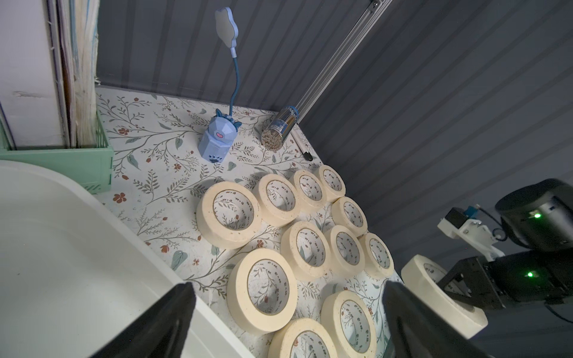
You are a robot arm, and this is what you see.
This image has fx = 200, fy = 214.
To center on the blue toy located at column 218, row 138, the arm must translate left.
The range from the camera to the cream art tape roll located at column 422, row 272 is 34.3 cm.
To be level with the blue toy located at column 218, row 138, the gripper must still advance 33.9 cm.
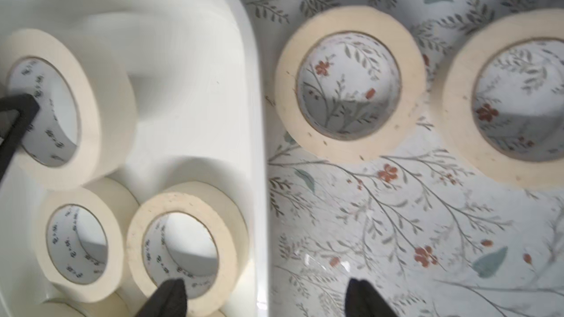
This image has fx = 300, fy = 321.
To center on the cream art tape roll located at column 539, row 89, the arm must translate right.
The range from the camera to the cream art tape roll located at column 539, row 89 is 23.5 cm.
